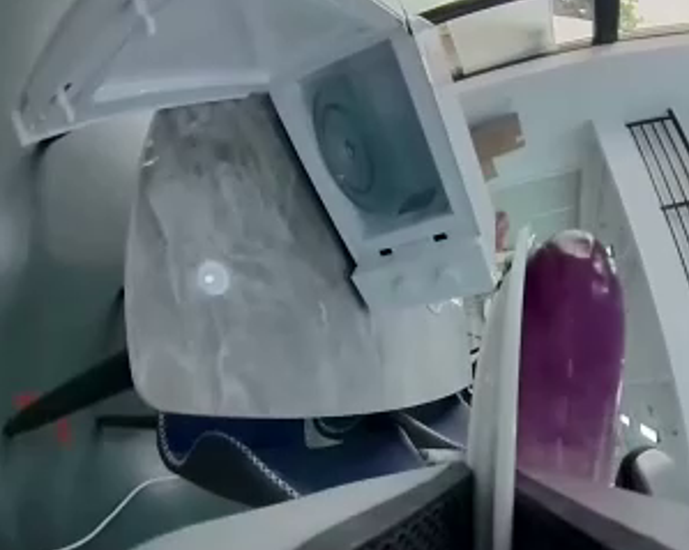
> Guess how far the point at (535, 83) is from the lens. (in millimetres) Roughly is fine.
Somewhere near 3580 mm.
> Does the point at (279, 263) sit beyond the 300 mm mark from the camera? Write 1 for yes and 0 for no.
1
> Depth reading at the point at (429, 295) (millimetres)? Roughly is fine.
It's about 595 mm away.
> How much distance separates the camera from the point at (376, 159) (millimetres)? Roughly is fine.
The camera is 547 mm from the point at (376, 159).
